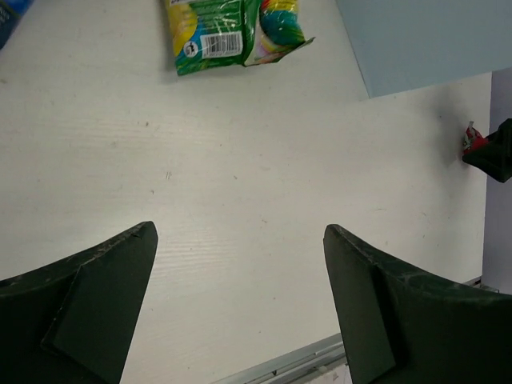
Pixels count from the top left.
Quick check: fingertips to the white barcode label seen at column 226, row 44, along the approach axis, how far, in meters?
Still 0.173 meters.

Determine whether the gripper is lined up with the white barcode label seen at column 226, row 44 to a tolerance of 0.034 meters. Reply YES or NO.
YES

